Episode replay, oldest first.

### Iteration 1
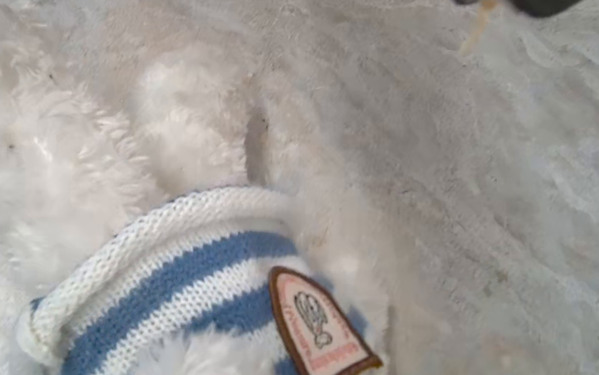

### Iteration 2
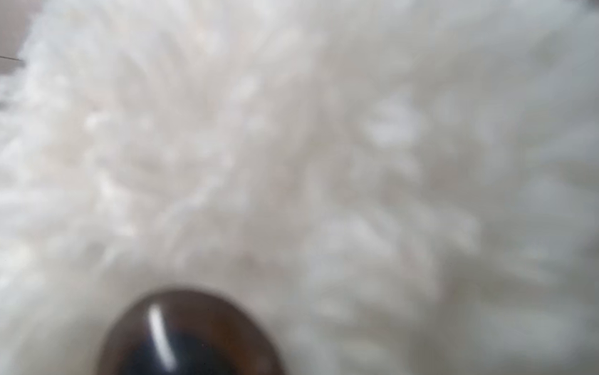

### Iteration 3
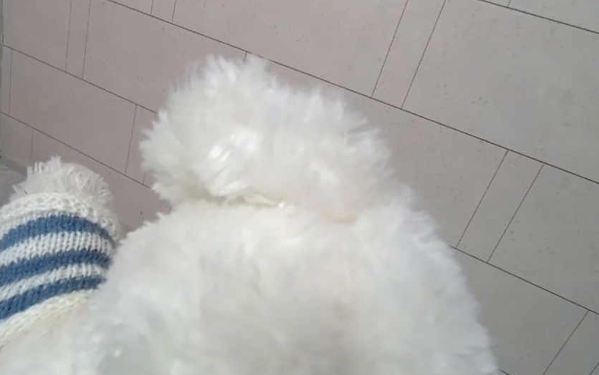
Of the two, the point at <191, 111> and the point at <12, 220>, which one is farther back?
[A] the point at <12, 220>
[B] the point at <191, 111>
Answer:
A
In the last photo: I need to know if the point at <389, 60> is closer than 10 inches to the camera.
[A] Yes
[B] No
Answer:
B
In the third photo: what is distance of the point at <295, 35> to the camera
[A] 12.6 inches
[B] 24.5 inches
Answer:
B
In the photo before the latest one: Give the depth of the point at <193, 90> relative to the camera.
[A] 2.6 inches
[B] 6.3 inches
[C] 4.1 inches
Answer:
A
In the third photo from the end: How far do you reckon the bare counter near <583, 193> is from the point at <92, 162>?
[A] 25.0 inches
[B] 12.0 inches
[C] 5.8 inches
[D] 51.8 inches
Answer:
B
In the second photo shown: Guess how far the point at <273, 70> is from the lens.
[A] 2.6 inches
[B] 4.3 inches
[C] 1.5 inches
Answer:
A
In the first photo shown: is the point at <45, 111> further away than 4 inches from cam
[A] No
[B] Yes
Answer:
B
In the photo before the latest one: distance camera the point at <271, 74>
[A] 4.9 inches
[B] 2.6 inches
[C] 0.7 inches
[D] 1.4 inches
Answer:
B
